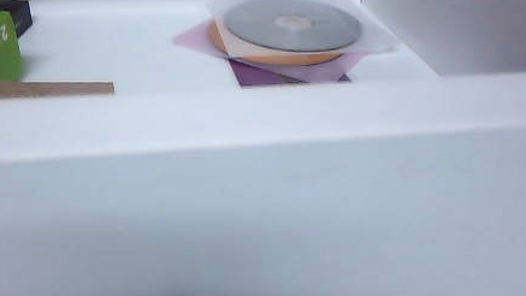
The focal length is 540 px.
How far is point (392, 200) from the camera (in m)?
0.09
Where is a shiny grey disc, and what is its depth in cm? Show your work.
Position in the image: (287, 24)
Edges: (225, 25), (360, 25)
Span in pixels = 360 - 225 = 135 px
True span ≈ 11.6 cm
Depth = focal length × true span / span in pixels = 540 × 11.6 / 135 = 46.4 cm
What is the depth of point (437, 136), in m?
0.09
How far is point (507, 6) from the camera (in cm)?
33.5
